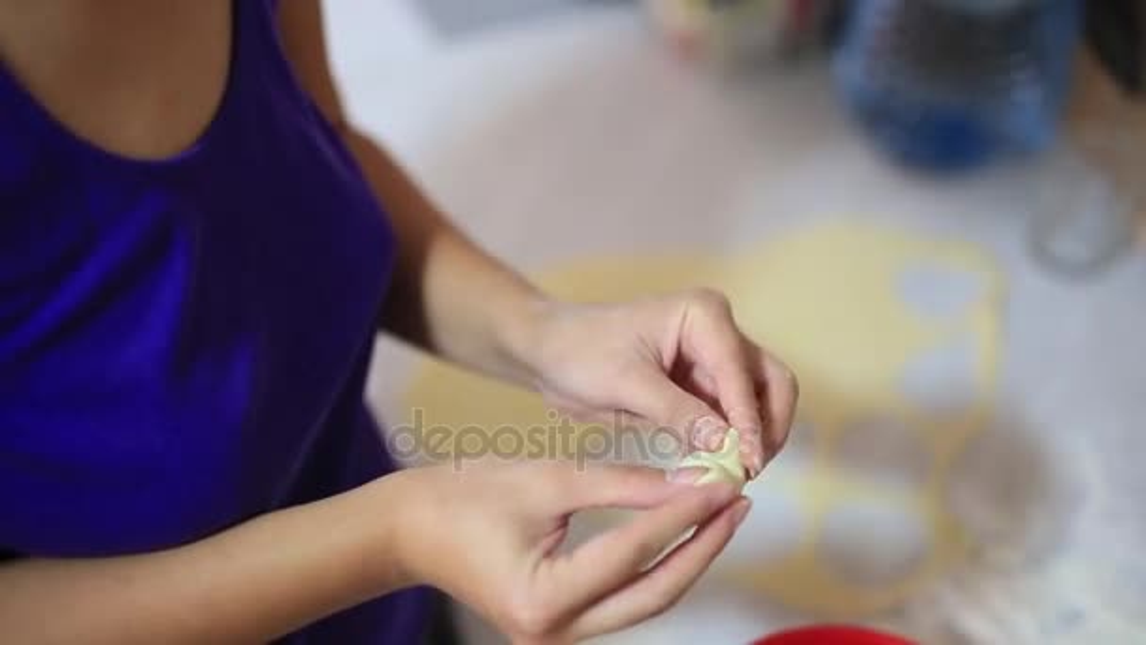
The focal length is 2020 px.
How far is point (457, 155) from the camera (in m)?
1.543
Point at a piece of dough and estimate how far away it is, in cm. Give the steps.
Location: (720, 463)
Opposite edges: (679, 466), (739, 457)
Size in pixels = √((739 − 679)² + (466 − 457)²) = 61 px
Actual size ≈ 2.7 cm
Depth = focal length × actual size ÷ size in pixels = 2020 × 2.7 ÷ 61 = 89.4 cm
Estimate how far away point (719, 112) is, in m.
1.564
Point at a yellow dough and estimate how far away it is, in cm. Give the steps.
Location: (841, 393)
Opposite edges: (428, 364), (988, 415)
Size in pixels = √((988 − 428)² + (415 − 364)²) = 562 px
Actual size ≈ 38.4 cm
Depth = focal length × actual size ÷ size in pixels = 2020 × 38.4 ÷ 562 = 138.0 cm
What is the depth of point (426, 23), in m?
1.645
